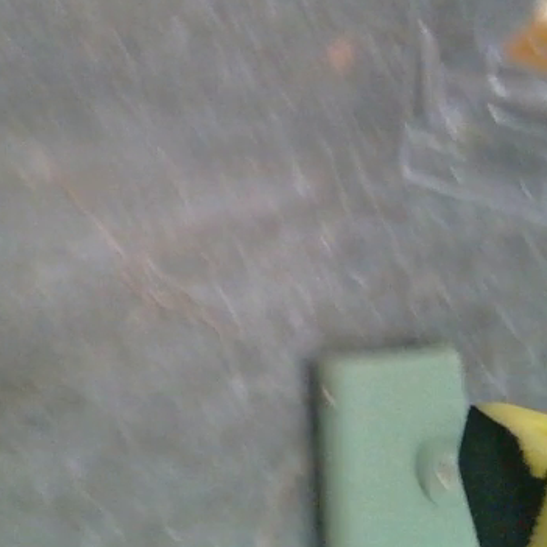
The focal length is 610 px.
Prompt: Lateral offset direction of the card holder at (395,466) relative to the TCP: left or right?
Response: right

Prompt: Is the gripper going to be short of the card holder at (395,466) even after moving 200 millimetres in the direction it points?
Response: no

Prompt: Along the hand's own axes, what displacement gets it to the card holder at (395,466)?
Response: right: 81 millimetres; down: 140 millimetres; forward: 119 millimetres

